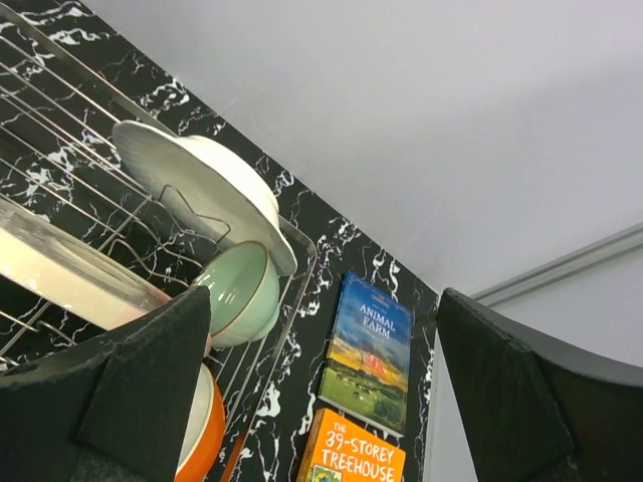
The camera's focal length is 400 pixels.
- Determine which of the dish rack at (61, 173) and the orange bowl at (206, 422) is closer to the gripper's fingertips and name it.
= orange bowl
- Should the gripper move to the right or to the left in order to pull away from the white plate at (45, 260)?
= right
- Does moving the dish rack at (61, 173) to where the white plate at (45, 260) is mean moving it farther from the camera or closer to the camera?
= closer
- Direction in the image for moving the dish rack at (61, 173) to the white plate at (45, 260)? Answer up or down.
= down
